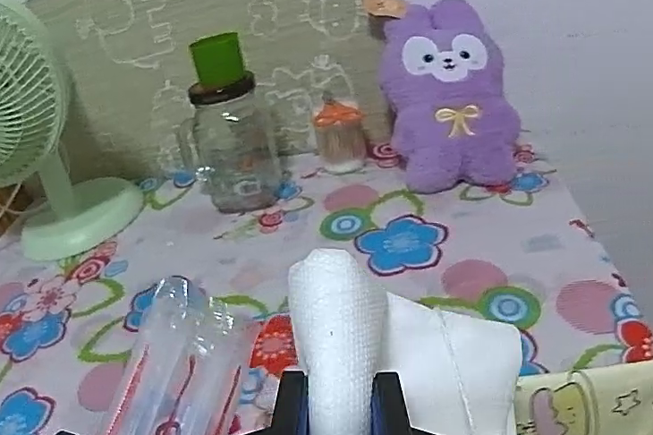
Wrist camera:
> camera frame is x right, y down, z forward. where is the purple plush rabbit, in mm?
(113, -157, 531)
